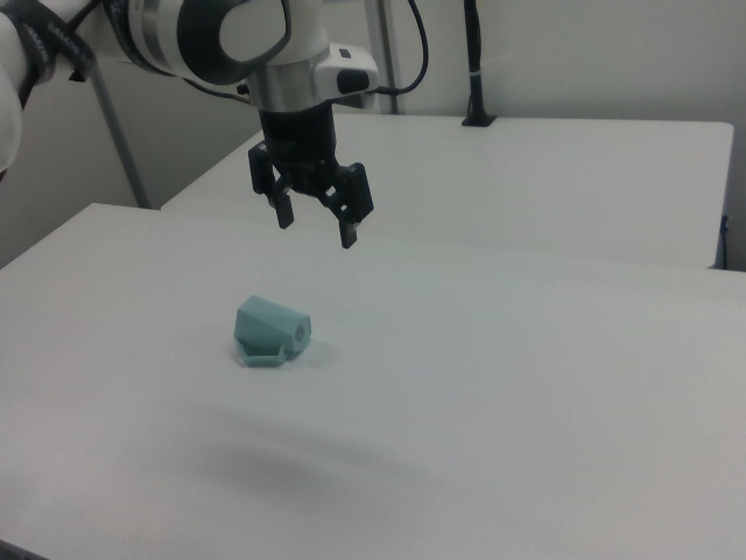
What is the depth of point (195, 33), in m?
0.553
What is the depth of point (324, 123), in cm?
71.0
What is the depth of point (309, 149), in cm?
71.3
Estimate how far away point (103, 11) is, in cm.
60.2
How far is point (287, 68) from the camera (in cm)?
65.2
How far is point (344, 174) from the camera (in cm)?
72.0
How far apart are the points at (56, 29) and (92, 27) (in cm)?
3.6
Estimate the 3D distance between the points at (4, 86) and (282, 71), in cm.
25.8
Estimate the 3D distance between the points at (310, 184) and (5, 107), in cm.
33.9
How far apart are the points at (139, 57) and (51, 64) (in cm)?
7.0
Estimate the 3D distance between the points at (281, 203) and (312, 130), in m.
0.136
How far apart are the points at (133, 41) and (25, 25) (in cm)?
8.2
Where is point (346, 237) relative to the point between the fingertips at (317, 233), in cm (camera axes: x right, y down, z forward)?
3.5, 0.6, -3.8
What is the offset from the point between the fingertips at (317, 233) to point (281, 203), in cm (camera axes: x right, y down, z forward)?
-4.1, -3.5, -0.3
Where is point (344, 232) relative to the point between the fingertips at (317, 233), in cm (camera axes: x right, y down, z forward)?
3.3, 0.2, -4.4
